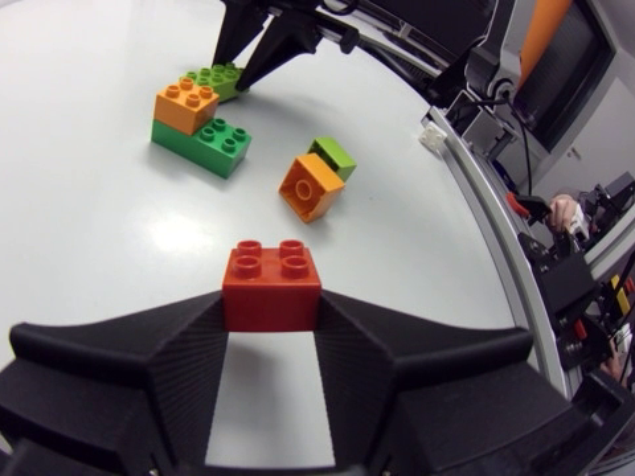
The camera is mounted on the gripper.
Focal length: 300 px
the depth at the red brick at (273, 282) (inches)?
~3.9 inches
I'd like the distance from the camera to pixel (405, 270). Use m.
~0.216 meters
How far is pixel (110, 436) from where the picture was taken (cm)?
~2.6 centimeters
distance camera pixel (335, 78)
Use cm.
~41.0 centimeters
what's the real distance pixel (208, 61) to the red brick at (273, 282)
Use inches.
~11.8 inches
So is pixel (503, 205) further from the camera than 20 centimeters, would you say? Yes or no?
yes
